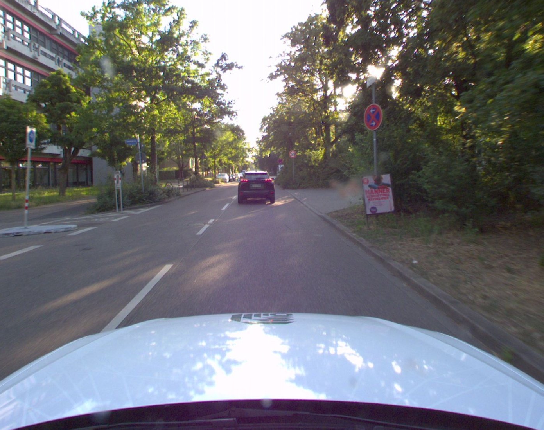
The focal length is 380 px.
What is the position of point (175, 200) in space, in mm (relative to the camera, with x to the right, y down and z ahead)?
(-5450, -826, 21091)

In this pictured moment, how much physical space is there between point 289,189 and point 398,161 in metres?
17.6

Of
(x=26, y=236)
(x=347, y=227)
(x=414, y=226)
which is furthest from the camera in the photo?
(x=26, y=236)

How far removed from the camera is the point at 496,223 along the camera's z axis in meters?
8.14

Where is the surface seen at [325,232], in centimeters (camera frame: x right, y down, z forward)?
(127, 39, 949)

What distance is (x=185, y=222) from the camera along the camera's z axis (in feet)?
39.6

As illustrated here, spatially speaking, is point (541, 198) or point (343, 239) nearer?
point (541, 198)

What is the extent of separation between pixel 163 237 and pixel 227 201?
979cm

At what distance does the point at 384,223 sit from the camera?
8.93 metres

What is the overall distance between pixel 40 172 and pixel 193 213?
38.9 metres

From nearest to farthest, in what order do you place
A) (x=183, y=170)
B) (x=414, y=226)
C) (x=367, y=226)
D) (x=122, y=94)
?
(x=414, y=226)
(x=367, y=226)
(x=122, y=94)
(x=183, y=170)

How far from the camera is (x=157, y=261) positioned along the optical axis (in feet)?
22.5

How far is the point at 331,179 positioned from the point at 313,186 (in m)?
1.66

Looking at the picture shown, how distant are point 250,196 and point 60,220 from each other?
25.8 feet

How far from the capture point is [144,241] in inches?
349

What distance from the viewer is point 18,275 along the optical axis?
20.7ft

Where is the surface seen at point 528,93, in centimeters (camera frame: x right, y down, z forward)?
(263, -124, 390)

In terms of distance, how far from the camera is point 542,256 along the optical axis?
4707mm

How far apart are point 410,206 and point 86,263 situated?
831cm

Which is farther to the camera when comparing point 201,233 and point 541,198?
point 201,233

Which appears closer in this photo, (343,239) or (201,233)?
(343,239)

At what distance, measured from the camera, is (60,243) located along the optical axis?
914 centimetres

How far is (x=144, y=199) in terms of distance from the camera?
737 inches
